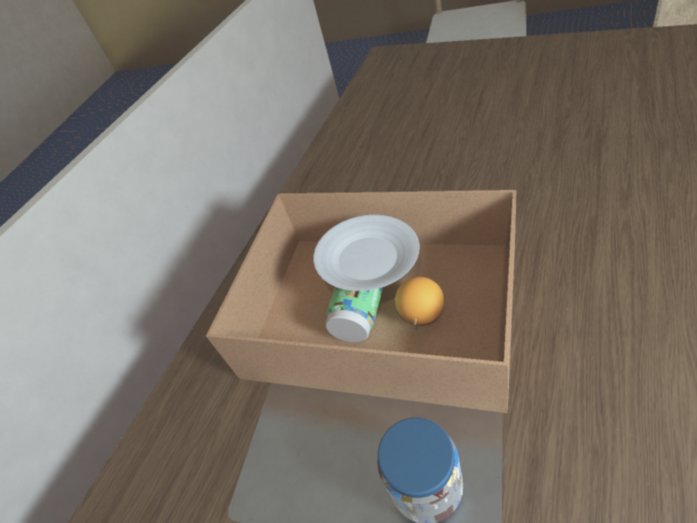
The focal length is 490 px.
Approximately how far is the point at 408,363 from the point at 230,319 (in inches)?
11.16

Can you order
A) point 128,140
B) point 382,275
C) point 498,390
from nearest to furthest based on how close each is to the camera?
point 498,390, point 382,275, point 128,140

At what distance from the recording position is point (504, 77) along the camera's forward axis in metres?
1.172

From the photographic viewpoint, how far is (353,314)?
70.7cm

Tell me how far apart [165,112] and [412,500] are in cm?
82.4

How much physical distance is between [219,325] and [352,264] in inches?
8.64

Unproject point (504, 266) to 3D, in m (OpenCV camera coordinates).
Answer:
(0.253, 0.008, 0.785)

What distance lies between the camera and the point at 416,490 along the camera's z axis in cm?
49.7

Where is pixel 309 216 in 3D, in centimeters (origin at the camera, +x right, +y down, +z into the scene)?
(-7.0, -8.1, 88.0)

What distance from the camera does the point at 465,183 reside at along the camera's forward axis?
947mm

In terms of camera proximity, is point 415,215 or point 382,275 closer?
point 382,275

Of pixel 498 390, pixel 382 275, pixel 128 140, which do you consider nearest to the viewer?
pixel 498 390

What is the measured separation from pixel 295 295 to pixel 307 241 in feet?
0.425

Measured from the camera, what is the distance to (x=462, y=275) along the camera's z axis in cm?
79.2

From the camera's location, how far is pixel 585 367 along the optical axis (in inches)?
25.42

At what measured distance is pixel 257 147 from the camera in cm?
125.0

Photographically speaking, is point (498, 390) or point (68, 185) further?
point (68, 185)

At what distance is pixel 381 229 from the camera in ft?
2.603

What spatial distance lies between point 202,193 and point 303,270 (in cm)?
35.4

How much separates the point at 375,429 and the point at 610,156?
0.666m

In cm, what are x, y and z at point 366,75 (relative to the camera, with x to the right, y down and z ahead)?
(4.9, -51.4, 134.1)

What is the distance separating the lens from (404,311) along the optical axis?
2.341ft
